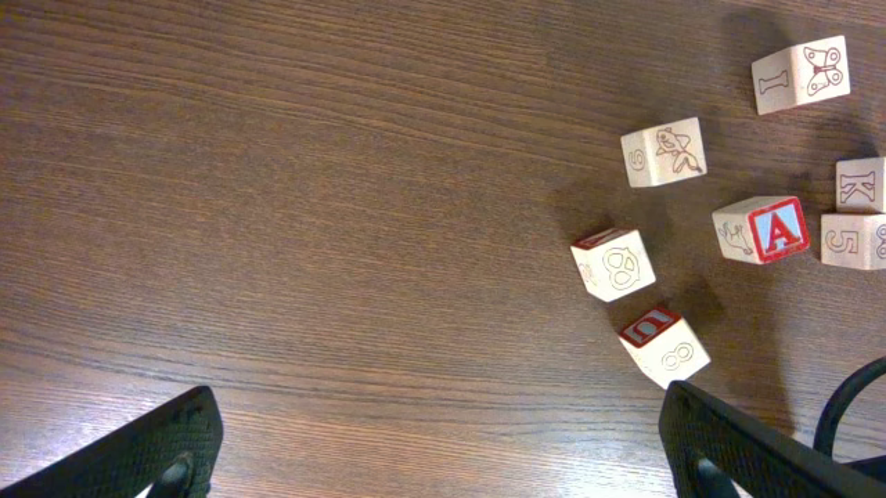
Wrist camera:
> Measured only along the gripper's pointing direction, how far away from the fingertips is the pale block near 611,256? Answer in inches.
5.5 inches.
> Please report the left/right offset of the pale block near 611,256 from the gripper. Answer in inches.
3.5 inches to the right.
